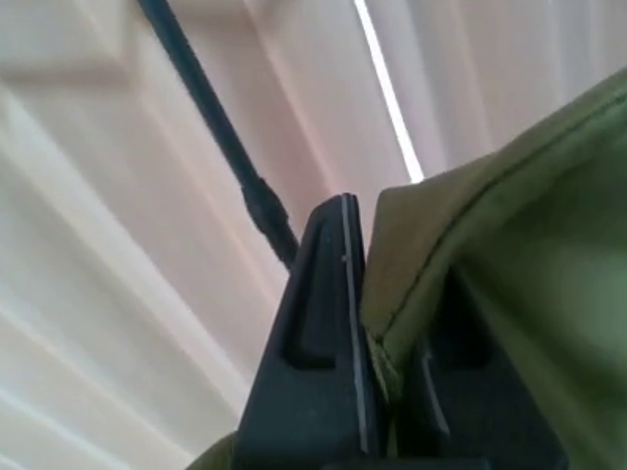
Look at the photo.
Between pixel 152,359 and pixel 24,187, the lens is nearest to pixel 24,187.
From where the picture was taken, pixel 265,268 is about eighty-three centimetres away.
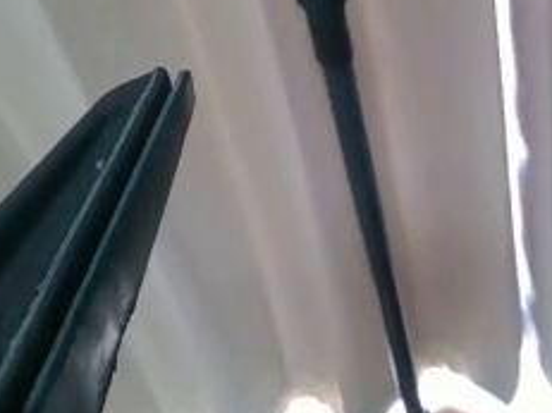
Between pixel 340,342 and pixel 390,120, the lens is nearest to pixel 390,120.
From where the picture was taken, pixel 514,46 is about sixty-nine centimetres away.
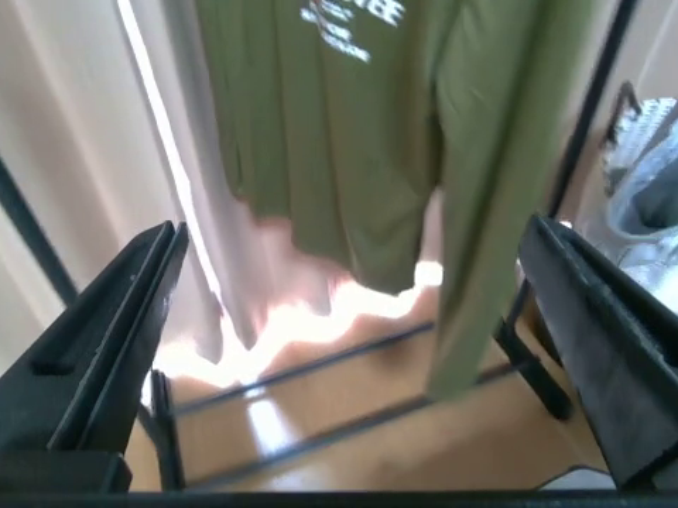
Between pixel 209,335 and pixel 336,216, the lens is nearest to pixel 336,216.
From where the picture was taken, pixel 67,134 is about sixty-one centimetres away.
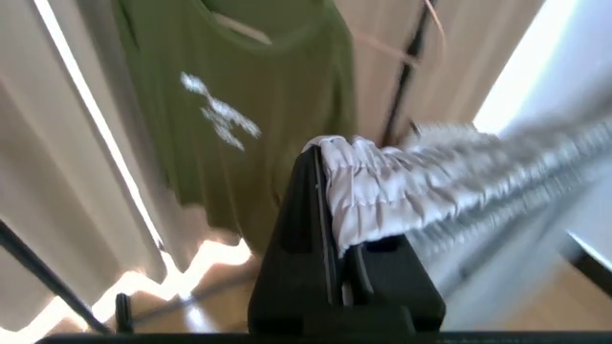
Between pixel 566,300 and pixel 203,112, the lens is nearest to pixel 203,112.
From where the picture was taken, pixel 393,30 is about seventy-seven centimetres away.
